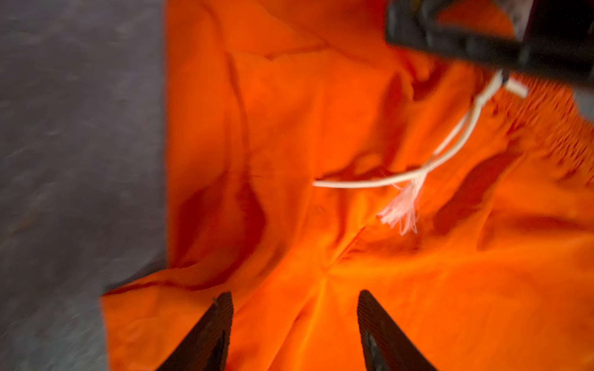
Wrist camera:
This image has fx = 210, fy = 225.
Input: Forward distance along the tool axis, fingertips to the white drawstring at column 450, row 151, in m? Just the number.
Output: 0.107
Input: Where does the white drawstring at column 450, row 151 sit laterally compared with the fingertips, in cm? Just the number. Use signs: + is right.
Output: 13.4
